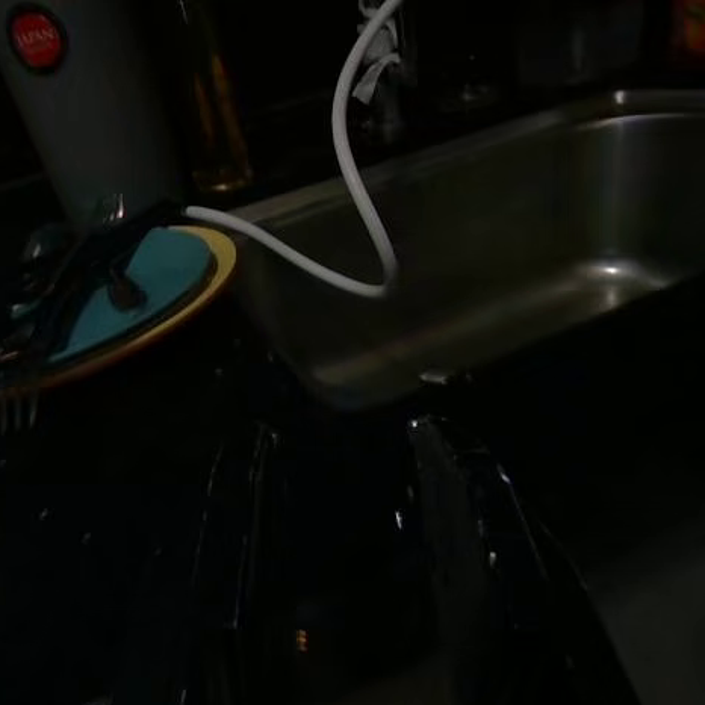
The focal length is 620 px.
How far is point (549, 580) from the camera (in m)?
0.068
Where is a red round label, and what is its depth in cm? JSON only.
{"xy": [35, 34], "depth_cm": 44.7}
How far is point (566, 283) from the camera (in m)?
0.692
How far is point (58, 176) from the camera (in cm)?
51.2
